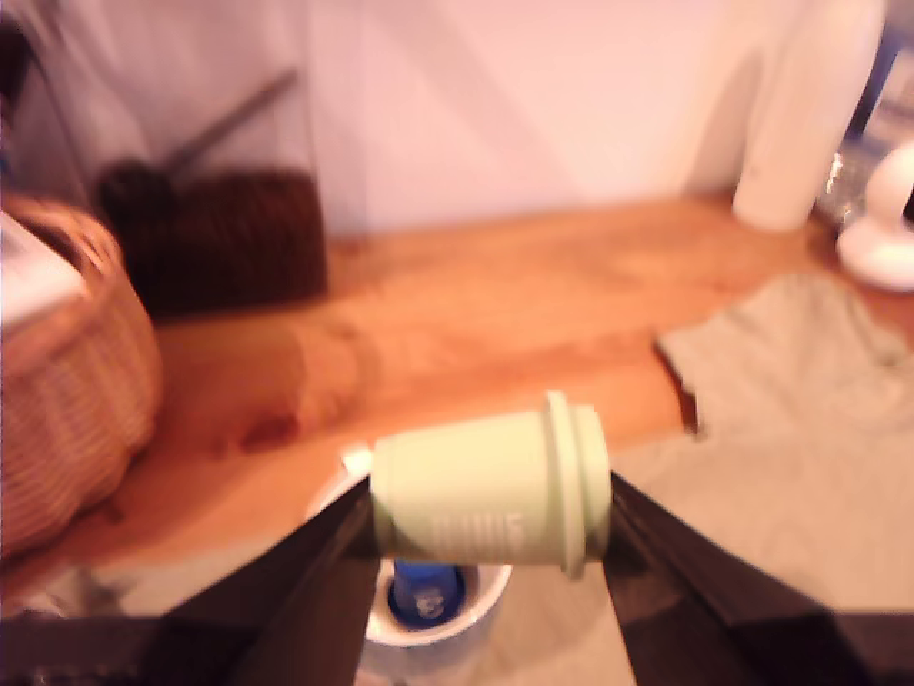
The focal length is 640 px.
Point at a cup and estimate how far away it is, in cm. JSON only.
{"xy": [509, 489], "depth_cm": 10.8}
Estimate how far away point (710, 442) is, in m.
0.384
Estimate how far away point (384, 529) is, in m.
0.114
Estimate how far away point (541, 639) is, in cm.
30.2
